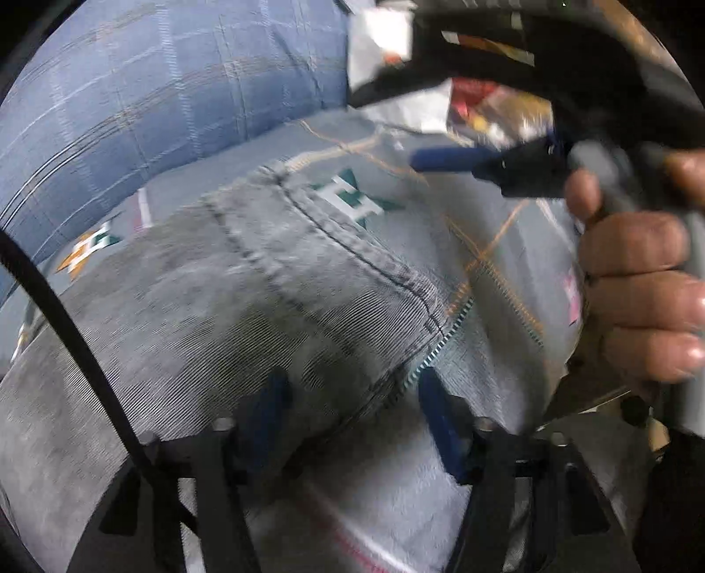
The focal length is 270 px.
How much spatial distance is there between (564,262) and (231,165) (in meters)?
0.386

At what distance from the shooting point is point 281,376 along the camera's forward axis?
104 mm

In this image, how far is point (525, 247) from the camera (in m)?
0.232

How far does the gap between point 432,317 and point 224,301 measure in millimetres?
129

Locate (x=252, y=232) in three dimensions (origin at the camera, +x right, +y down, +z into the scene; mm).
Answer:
(-72, -50, 183)

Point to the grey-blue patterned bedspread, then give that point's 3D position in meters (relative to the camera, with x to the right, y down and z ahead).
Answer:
[507,265], at (0.140, -0.032, 0.211)

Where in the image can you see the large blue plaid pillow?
(154, 97)

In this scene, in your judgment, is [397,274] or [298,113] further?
[298,113]

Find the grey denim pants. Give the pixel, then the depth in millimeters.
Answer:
[265, 318], 149 millimeters

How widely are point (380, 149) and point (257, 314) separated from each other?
0.251 m

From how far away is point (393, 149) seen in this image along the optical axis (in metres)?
0.290

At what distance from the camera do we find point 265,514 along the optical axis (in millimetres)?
97

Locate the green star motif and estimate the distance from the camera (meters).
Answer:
[353,199], 0.221 meters

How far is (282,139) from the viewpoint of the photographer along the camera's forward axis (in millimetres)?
280

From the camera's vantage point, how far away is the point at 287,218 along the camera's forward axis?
0.640ft

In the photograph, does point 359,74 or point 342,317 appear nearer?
point 342,317

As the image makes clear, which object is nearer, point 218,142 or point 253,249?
point 253,249

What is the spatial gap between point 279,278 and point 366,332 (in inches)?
2.48

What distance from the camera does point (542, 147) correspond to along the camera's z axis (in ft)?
0.235

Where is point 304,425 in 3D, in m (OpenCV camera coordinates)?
(-0.023, 0.062, 0.123)

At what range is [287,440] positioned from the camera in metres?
0.117
